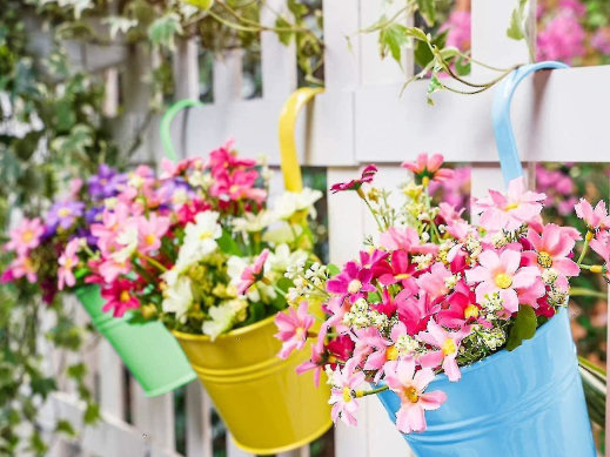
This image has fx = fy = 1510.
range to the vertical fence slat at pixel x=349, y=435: 96.9 cm.
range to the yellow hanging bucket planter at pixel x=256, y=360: 88.1 cm.
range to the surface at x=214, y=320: 86.9 cm.
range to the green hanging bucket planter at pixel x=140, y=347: 106.1 cm.
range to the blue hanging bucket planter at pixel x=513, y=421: 70.2 cm.
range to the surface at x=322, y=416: 92.3 cm.
